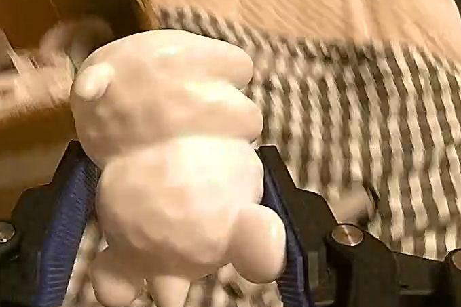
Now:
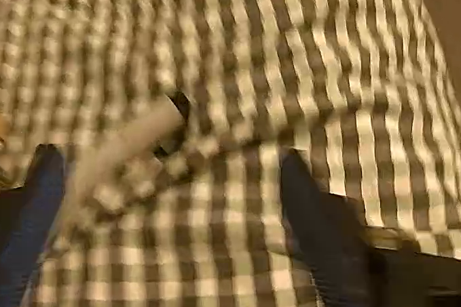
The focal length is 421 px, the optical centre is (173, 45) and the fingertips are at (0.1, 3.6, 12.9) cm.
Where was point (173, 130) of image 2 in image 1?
[359, 215]
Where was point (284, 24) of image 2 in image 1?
[447, 139]
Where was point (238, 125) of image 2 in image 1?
[411, 216]
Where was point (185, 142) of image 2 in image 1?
[370, 225]
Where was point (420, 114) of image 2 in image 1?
out of view
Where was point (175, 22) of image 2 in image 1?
[363, 123]
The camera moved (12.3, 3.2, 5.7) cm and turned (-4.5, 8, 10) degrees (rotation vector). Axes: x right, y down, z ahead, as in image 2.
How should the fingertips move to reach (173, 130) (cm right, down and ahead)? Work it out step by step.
Match in image 1: (359, 215)
Lens distortion: too large to triangulate
Estimated depth ≈ 25.0 cm
Right of the camera ≈ 0.0 cm
Down from the camera ≈ 5.2 cm
Offset = (right, down, depth) - fingertips = (0.0, 5.2, 25.0) - (0.1, 3.6, 12.9) = (-0.1, 1.6, 12.1) cm
If I closed now, would that point be between the fingertips? no
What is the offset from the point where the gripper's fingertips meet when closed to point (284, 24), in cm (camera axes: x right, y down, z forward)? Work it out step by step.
Match in image 1: (447, 139)
Lens distortion: too large to triangulate
Estimated depth ≈ 27.1 cm
Right of the camera ≈ 7.4 cm
Down from the camera ≈ -1.4 cm
Offset = (right, down, depth) - fingertips = (7.4, -1.4, 27.1) - (0.1, 3.6, 12.9) = (7.3, -5.0, 14.2) cm
If I closed now, would that point be between the fingertips? no
